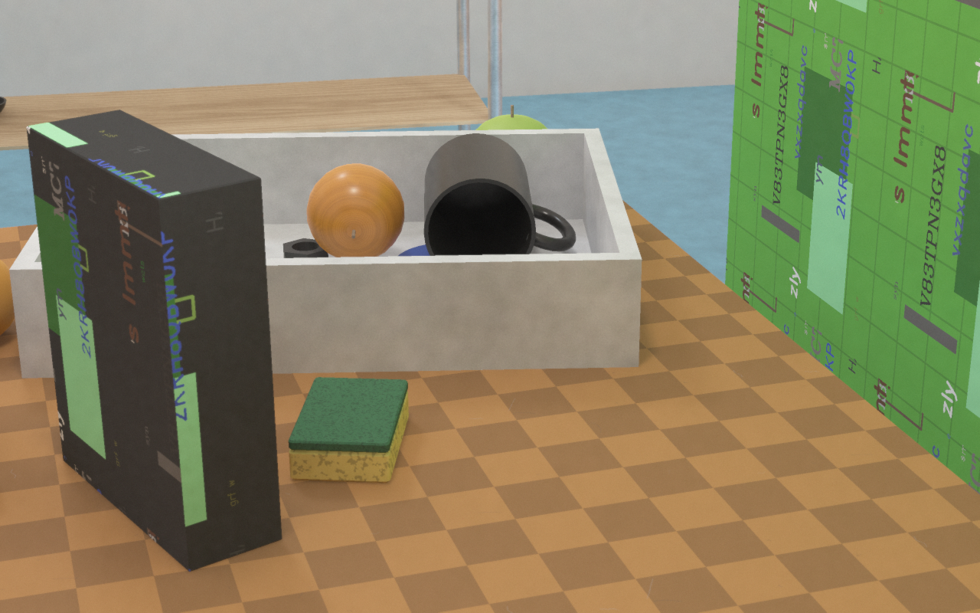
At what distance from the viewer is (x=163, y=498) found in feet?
2.900

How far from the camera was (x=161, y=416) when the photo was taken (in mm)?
861

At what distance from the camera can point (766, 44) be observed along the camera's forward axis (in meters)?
1.471

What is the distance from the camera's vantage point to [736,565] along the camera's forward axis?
883 mm

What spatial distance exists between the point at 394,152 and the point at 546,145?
0.120 meters

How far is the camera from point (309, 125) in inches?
96.66

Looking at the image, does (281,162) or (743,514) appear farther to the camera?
(281,162)

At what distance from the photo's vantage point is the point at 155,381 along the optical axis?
85.7 centimetres

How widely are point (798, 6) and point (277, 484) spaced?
0.715m

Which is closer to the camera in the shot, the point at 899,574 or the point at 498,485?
the point at 899,574

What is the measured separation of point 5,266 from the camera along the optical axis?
3.780 ft

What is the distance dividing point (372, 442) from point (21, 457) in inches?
8.40

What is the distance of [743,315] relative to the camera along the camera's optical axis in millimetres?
1198

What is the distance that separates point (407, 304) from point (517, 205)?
260 millimetres

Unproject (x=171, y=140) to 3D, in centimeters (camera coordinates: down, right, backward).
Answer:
(-8.7, -16.6, -89.2)

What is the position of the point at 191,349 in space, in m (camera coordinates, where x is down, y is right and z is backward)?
(0.021, -0.146, -0.839)

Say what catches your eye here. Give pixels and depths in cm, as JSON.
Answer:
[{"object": "box", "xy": [160, 331], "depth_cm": 83.7}, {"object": "mug", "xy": [483, 204], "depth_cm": 133.0}]

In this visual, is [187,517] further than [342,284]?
No
